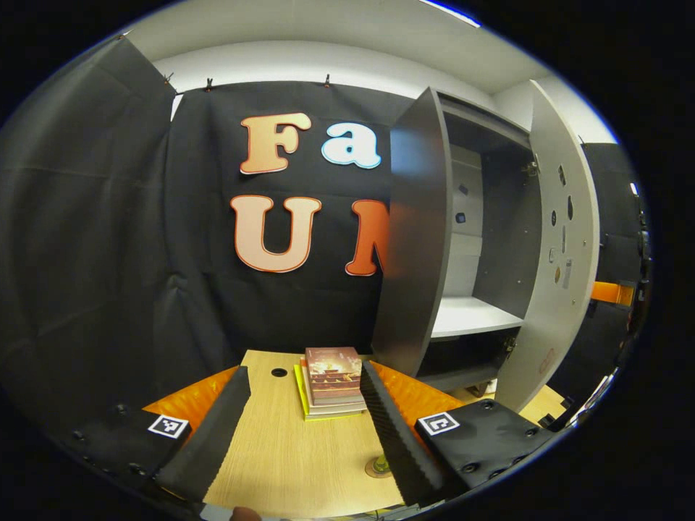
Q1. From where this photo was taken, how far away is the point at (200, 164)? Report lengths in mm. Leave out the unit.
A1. 715

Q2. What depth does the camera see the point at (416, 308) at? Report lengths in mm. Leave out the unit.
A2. 517

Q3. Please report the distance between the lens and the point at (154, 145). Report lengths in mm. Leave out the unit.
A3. 522

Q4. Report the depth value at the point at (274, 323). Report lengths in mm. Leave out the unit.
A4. 881

